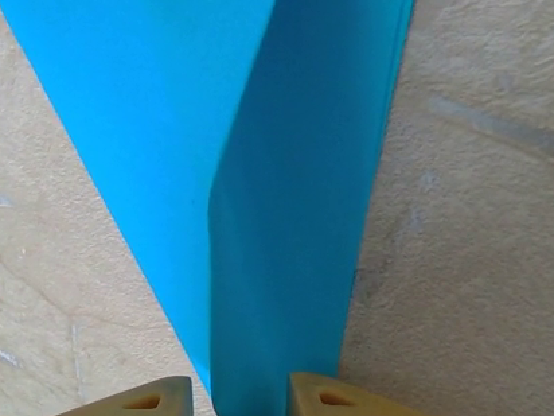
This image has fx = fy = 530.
### How far does the camera sit from the surface at (499, 252)?
about 8cm

### Does the surface at (279, 174) sit beyond the 5cm mark from the camera?
yes

### Please compute the straight-line distance between the surface at (351, 53) and the surface at (473, 220).
about 3cm

